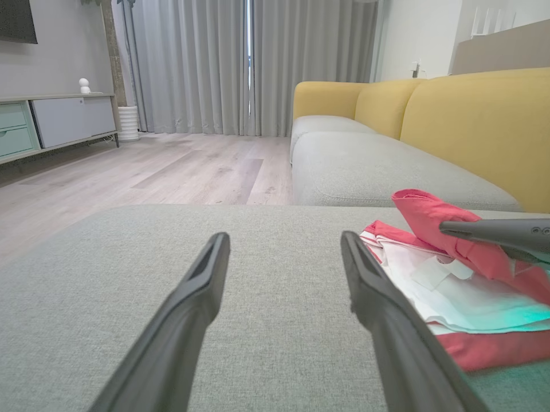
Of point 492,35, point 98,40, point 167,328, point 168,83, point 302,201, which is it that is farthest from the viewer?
point 168,83

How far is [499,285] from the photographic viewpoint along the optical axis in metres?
0.243

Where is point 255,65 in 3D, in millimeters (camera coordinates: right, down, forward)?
(-231, -1702, 3438)

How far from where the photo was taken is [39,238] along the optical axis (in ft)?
3.635

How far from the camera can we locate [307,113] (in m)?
2.780

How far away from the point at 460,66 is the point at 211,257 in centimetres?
198.7

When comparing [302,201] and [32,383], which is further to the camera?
[302,201]

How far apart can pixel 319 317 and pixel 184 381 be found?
19.6 cm

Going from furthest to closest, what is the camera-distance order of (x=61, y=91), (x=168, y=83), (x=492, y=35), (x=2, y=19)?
(x=168, y=83) → (x=61, y=91) → (x=2, y=19) → (x=492, y=35)

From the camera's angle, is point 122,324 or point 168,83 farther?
point 168,83

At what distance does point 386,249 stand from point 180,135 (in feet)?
11.702

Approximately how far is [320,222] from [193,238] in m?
0.182

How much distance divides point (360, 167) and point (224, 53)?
324.4cm

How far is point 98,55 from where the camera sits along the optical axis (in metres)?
2.931

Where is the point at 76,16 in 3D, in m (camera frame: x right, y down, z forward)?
(-1.840, -1.764, 2.604)

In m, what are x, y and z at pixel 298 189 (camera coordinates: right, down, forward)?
(0.080, -0.057, 0.956)

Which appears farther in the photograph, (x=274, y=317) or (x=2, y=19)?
(x=2, y=19)

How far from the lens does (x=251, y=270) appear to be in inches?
11.76

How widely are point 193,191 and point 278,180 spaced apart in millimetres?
564

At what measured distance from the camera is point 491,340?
204 mm

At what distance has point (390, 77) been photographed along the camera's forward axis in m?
2.681

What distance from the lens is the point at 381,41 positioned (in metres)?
2.997

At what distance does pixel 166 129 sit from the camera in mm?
3786
